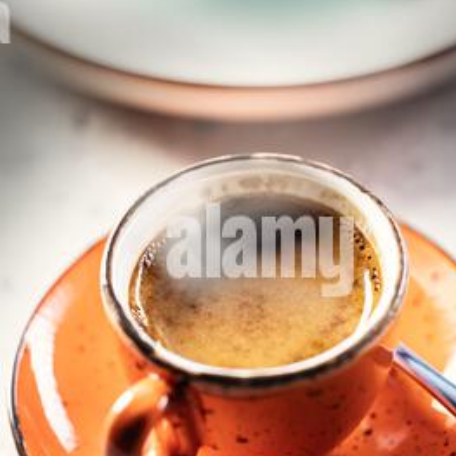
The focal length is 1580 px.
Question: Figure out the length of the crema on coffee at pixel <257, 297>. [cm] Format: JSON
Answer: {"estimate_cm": 6.0}

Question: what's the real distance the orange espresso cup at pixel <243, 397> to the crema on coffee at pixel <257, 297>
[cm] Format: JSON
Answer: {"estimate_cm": 5.0}

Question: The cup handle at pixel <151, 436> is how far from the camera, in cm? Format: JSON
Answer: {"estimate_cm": 35.5}

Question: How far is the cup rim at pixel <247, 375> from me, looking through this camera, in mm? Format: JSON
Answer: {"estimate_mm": 337}

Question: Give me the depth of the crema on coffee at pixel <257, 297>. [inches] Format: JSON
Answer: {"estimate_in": 15.1}

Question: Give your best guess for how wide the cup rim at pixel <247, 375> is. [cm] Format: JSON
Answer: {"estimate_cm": 6.5}

